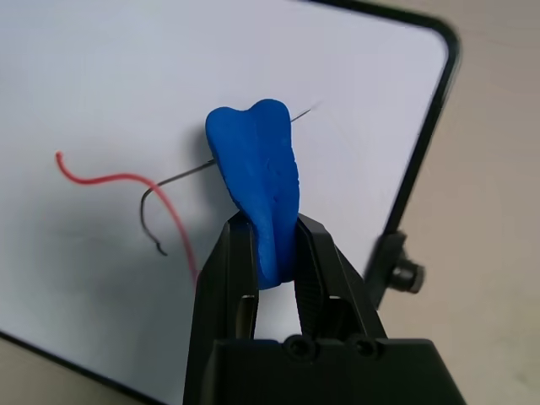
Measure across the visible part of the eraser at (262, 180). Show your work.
Real size: about 6.6 cm
Opposite edges: (244, 110), (289, 280)
Size in the image = sqrt((289 - 244)^2 + (280 - 110)^2) = 176 px
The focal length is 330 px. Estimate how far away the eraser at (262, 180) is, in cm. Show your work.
Distance = focal length * real size / size in the image = 330 * 6.6 / 176 = 12.4 cm
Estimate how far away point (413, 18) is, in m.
0.142
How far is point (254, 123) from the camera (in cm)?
12.6
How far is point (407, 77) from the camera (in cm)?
14.4
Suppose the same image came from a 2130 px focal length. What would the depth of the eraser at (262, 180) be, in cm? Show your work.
Distance = focal length * real size / size in the image = 2130 * 6.6 / 176 = 79.9 cm
